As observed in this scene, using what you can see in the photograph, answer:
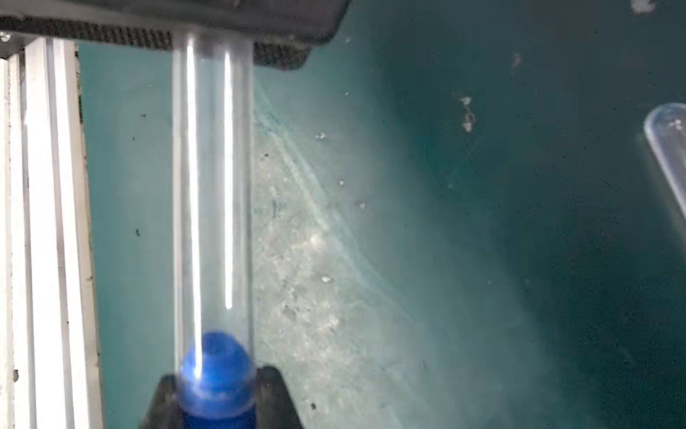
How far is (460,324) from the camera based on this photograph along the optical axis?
192 mm

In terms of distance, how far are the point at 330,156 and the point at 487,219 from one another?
0.06 metres

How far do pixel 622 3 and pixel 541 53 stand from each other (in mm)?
27

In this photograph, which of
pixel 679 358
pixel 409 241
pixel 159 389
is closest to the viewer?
pixel 159 389

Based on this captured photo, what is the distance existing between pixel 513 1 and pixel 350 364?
13.9cm

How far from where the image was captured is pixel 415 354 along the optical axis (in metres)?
0.20

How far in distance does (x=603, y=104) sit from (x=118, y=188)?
0.21m

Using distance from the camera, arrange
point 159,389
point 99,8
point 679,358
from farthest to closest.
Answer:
point 679,358 → point 159,389 → point 99,8

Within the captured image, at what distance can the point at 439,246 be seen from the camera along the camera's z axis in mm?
196

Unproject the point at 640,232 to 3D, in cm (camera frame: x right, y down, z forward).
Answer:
(8.4, 0.3, 17.9)

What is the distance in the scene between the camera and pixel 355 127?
209mm

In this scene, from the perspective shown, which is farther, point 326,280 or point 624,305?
point 326,280

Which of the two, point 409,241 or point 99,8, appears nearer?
point 99,8

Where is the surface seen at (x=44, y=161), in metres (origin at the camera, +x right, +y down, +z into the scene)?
(-0.188, -0.029, 0.273)

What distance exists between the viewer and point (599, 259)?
0.18m

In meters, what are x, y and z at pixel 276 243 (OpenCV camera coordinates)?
(-0.030, 0.011, 0.216)

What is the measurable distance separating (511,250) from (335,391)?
0.260 feet

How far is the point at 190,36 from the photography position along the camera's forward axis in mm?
78

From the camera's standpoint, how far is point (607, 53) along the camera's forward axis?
0.604 ft

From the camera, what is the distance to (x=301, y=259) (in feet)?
0.69

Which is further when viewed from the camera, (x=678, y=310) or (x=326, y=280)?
(x=326, y=280)

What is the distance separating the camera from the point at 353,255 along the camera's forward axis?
0.20 m

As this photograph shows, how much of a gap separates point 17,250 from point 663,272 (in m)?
0.30
